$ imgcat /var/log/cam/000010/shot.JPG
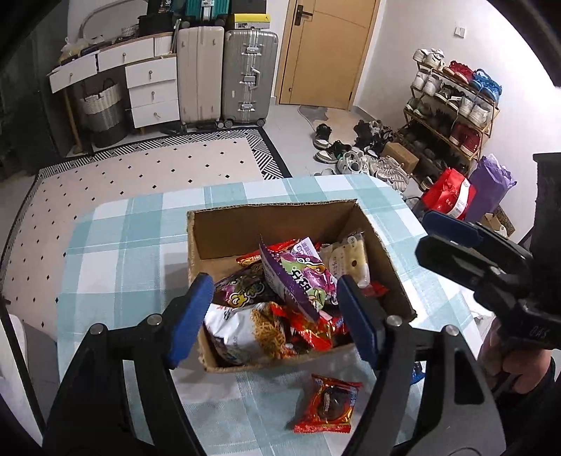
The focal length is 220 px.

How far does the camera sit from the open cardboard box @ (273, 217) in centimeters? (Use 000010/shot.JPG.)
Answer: 23.9 cm
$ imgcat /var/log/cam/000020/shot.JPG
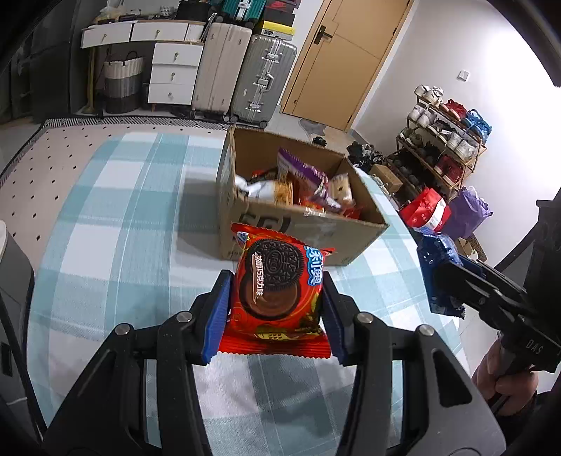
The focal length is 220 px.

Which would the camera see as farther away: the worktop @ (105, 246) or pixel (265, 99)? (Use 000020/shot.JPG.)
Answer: Pixel (265, 99)
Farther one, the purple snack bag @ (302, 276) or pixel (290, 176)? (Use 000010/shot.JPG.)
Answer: Pixel (290, 176)
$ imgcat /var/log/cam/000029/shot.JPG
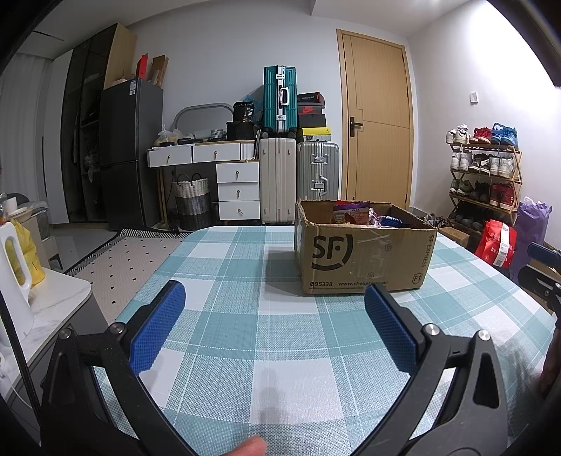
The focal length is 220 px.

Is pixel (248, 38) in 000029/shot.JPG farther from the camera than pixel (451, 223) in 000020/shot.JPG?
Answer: Yes
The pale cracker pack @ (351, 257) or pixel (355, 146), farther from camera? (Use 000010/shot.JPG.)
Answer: Pixel (355, 146)
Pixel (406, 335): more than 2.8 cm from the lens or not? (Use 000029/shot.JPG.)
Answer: Yes
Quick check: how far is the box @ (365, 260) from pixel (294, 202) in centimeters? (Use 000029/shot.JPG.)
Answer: 149.4 cm
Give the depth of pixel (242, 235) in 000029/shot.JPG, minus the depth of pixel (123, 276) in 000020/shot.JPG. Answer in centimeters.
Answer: 31.5 cm
